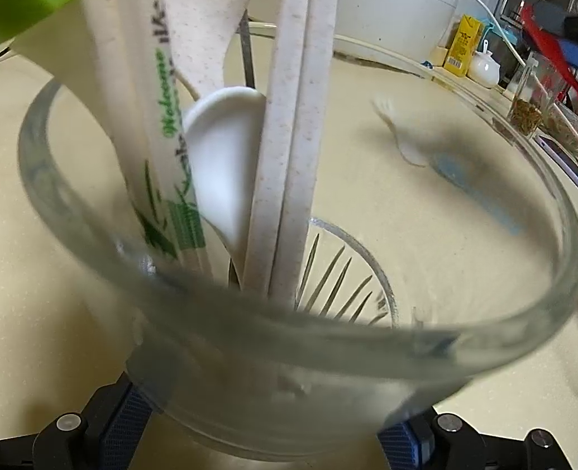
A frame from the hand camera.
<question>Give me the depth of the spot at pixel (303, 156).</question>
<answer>I'd say 6.4 cm.</answer>
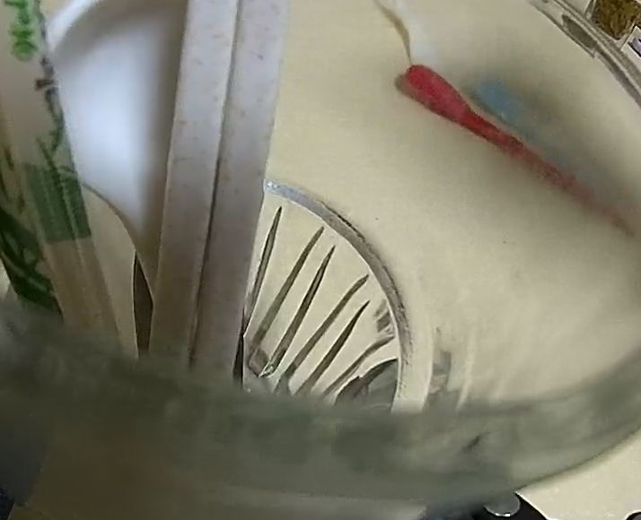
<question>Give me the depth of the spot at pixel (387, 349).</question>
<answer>I'd say 15.6 cm.</answer>
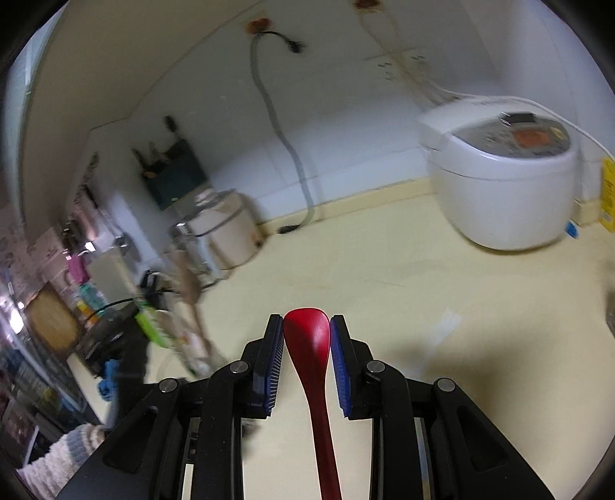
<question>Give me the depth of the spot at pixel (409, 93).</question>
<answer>I'd say 41.5 cm.</answer>
